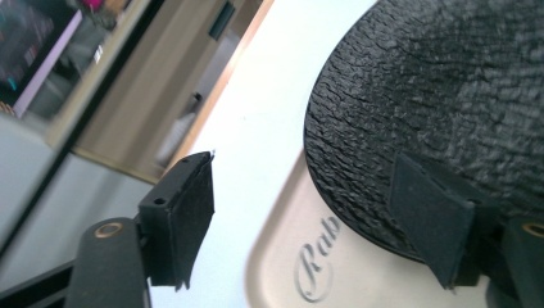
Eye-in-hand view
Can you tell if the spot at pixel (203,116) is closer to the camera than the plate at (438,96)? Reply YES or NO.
NO.
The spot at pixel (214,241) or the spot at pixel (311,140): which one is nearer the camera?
The spot at pixel (311,140).
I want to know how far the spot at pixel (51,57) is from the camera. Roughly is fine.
53 inches.
